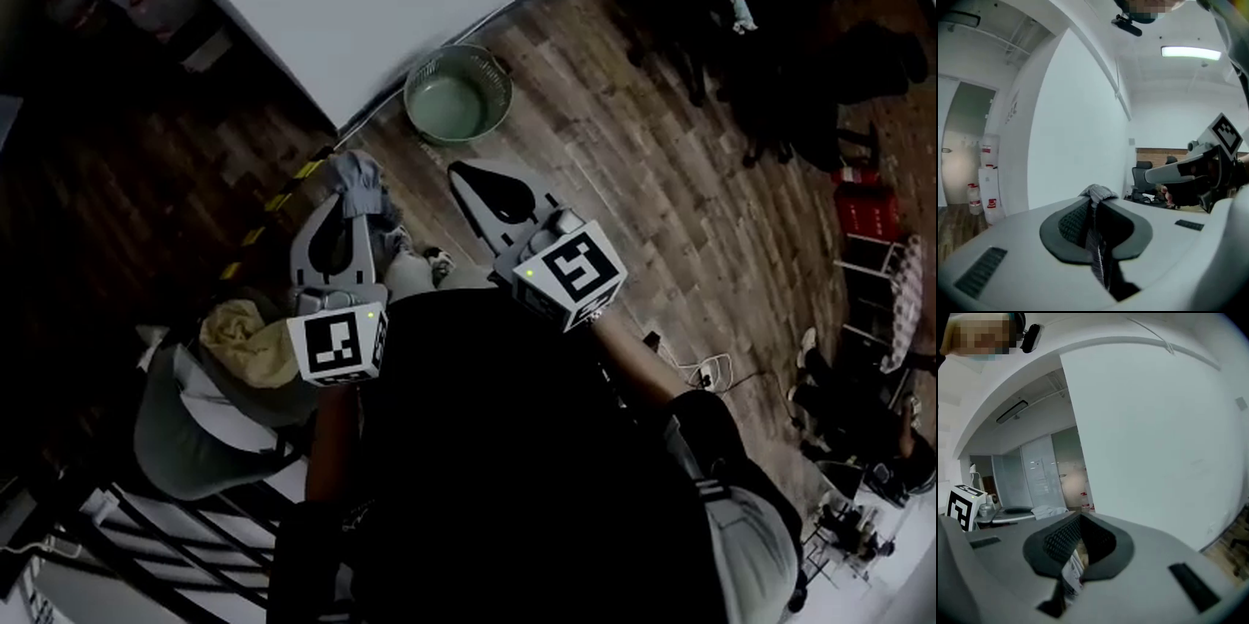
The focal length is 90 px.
[INFO] line length the spot at (1016, 482) to the spot at (1141, 477) (m): 3.75
[INFO] farther item, the spot at (1119, 402) vs the spot at (1056, 394): spot at (1056, 394)
[INFO] camera depth of the spot at (1058, 416) (m): 2.37
[INFO] depth to the spot at (1016, 482) (m): 2.64
[INFO] distance camera to the spot at (1013, 491) (m): 2.67
[INFO] the spot at (1141, 477) camera range (m): 0.44
[INFO] the spot at (1118, 401) z distance from camera (m): 0.42
